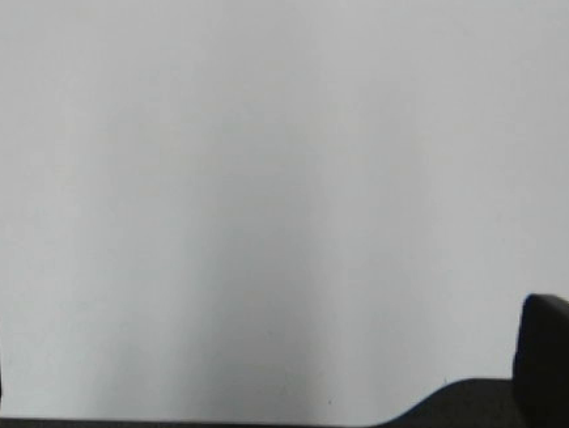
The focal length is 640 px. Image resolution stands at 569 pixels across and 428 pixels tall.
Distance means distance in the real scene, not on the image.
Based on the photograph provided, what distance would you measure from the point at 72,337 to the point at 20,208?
0.07 m

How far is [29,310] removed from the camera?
302mm

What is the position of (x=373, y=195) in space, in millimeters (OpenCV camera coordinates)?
(47, -10, 340)

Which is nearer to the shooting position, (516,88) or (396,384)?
(396,384)

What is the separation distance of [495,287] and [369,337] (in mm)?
72

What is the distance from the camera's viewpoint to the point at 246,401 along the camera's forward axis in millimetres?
310

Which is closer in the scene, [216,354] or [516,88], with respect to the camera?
[216,354]

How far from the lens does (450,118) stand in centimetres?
35.4

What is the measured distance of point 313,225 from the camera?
1.088 feet

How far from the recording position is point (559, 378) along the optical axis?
110 millimetres

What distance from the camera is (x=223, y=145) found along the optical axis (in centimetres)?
33.2

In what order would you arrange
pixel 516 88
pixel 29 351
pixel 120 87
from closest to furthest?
pixel 29 351 → pixel 120 87 → pixel 516 88

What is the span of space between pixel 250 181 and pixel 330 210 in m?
0.04

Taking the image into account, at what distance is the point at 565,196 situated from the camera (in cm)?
35.5

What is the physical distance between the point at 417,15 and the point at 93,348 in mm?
247

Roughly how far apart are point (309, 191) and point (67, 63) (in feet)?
0.46

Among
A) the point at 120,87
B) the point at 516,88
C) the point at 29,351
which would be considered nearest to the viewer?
the point at 29,351

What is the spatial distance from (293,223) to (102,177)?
0.324ft

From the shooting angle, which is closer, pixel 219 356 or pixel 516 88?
pixel 219 356

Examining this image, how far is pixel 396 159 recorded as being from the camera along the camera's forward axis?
1.133ft

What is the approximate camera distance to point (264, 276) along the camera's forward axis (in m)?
0.32

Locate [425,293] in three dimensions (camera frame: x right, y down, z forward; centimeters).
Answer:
(7.2, 4.0, 33.4)

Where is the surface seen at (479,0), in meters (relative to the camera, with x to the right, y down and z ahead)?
(0.111, -0.122, 0.368)
